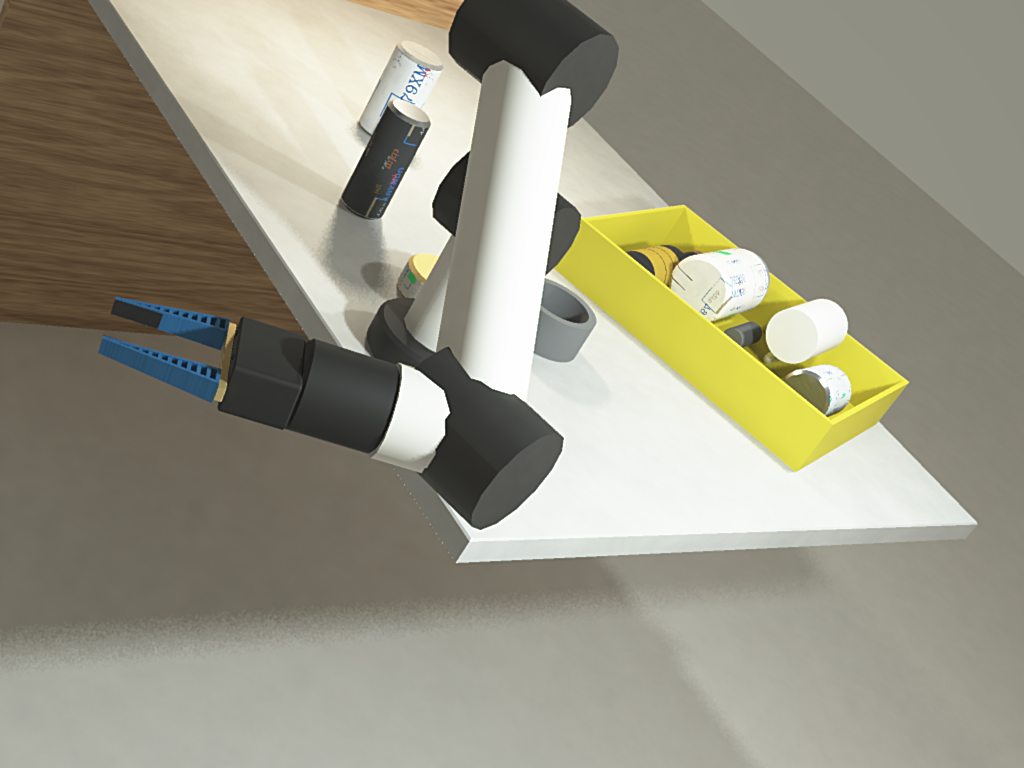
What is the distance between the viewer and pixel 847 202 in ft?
18.70

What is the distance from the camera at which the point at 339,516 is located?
7.642 feet

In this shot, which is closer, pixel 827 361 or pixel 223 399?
pixel 223 399

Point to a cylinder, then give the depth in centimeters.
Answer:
(745, 334), 183.0 centimeters

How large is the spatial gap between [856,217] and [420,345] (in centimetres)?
451.0

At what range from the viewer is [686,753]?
2283 mm

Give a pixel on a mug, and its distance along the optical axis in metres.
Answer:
(805, 331), 1.773 metres

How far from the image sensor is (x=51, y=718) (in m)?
1.72

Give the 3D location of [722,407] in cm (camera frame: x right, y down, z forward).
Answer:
(25.2, 2.8, 167.8)

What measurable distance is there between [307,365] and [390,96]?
2.822 feet

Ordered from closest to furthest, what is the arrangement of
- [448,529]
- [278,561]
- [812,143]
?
[448,529]
[278,561]
[812,143]

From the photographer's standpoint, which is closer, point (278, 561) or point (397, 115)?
point (397, 115)

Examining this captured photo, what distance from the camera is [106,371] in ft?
7.64

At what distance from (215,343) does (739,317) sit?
106.1 centimetres

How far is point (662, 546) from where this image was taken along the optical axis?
4.564ft

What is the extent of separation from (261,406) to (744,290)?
96.2 centimetres

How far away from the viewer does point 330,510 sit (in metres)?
2.33

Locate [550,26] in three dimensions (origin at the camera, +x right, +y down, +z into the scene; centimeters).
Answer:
(3.1, -28.3, 111.2)

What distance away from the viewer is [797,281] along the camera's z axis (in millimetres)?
4549
